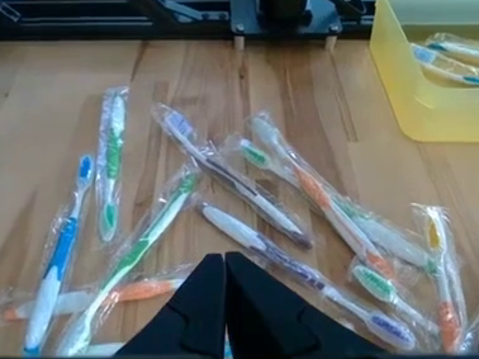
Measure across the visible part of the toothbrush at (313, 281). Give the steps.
Real size ≈ 17.3 cm
Edge pixels: (201, 211), (415, 345)
Size in pixels = √((415 - 201)² + (345 - 211)²) = 252 px
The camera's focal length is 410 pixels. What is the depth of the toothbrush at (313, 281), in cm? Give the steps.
Depth = focal length × real size / size in pixels = 410 × 17.3 / 252 = 28.1 cm
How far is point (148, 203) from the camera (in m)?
0.343
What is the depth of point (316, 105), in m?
0.416
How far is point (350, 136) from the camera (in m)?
0.388
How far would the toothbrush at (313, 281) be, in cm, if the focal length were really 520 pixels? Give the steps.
Depth = focal length × real size / size in pixels = 520 × 17.3 / 252 = 35.7 cm
